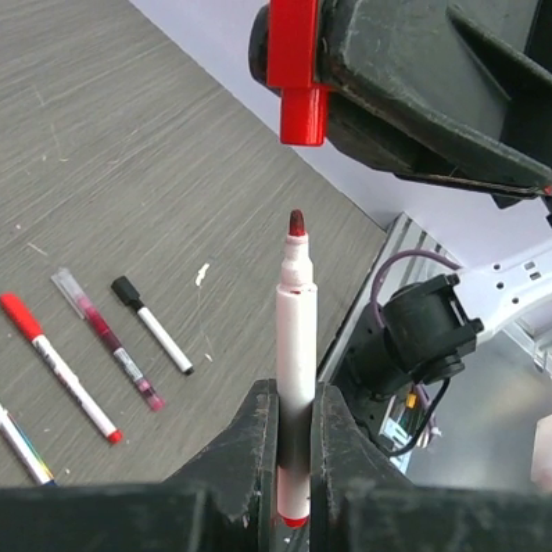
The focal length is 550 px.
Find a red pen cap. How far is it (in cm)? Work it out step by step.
Location: (15, 309)
Opposite edges: (4, 294), (37, 335)
Size in the image = sqrt((37 - 4)^2 + (335 - 294)^2) = 53 px
Actual size ≈ 4.0 cm
Distance = focal length * actual size / size in the image = 550 * 4.0 / 53 = 41.5 cm
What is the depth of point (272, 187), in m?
0.666
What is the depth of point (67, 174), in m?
0.506
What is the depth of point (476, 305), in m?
0.474
